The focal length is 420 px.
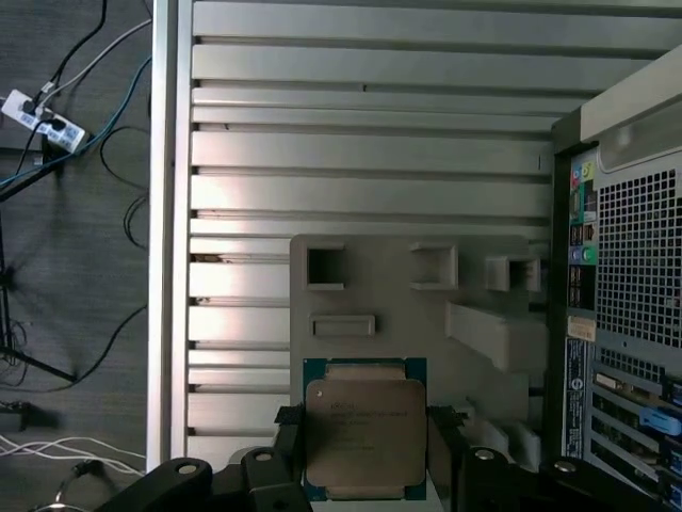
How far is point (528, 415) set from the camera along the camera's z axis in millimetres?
386

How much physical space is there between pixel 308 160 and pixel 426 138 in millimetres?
110

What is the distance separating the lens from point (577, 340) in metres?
0.37

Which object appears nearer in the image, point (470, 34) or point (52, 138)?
point (470, 34)

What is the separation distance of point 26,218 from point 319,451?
1373mm

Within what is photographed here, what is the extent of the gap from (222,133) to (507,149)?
262 mm

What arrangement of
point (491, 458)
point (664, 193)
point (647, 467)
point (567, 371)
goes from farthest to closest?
point (567, 371), point (647, 467), point (664, 193), point (491, 458)

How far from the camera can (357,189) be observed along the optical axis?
38.4cm

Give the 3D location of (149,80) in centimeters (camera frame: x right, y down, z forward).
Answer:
(-54.1, -51.1, 118.1)

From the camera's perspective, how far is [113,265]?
118.4 cm

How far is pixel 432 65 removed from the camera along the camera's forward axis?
0.38 m

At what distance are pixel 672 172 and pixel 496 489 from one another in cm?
26.1

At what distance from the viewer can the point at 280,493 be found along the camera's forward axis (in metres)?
0.09

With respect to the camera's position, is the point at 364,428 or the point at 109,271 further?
the point at 109,271

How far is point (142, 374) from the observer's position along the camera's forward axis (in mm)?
1188

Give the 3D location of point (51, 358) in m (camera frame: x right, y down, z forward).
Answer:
(-0.822, 0.277, 1.185)

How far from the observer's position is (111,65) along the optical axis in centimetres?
118.1

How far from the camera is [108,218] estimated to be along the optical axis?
1.18m

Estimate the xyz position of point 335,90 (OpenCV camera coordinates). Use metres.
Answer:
(-0.005, -0.156, 0.384)

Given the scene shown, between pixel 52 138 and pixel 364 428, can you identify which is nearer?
pixel 364 428

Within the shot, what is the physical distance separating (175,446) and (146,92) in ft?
3.62

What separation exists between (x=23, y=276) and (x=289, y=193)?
1173 millimetres

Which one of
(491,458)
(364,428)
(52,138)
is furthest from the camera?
(52,138)
